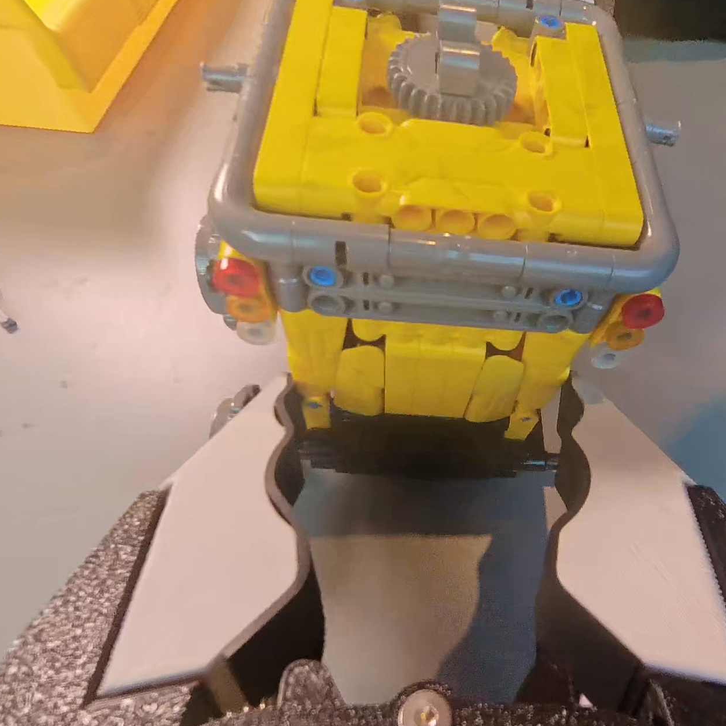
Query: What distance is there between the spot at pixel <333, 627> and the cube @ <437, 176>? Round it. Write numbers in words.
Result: Thirteen centimetres.
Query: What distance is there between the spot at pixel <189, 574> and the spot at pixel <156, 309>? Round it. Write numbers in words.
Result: Seventeen centimetres.
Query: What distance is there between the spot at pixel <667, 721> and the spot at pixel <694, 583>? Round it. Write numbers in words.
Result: Two centimetres.
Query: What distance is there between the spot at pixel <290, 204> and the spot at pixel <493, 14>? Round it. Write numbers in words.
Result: Seven centimetres.
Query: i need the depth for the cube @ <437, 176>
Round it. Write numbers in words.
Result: Nine centimetres.
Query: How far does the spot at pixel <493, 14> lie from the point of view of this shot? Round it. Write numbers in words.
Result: Eleven centimetres.
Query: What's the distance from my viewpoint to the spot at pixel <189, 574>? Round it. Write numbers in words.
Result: Seven centimetres.
